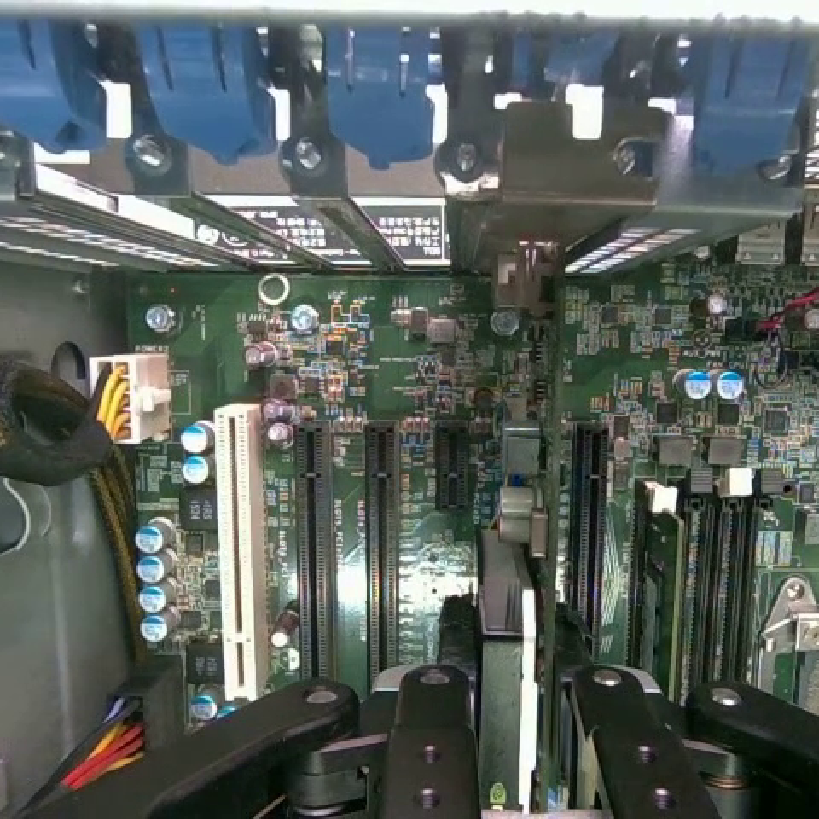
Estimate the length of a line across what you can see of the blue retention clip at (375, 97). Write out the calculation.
True size ~ 1.1 cm
Edges: (328, 100), (425, 95)
Apparent size = sqrt((425 - 328)**2 + (100 - 95)**2) = 97 px
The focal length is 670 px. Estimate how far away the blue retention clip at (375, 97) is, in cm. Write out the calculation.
Depth = focal length * true size / apparent size = 670 * 1.1 / 97 = 7.6 cm
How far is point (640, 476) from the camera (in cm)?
20.3
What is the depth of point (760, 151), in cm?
7.9
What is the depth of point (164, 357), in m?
0.192
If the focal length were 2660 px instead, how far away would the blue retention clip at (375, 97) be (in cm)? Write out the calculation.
Depth = focal length * true size / apparent size = 2660 * 1.1 / 97 = 30.2 cm
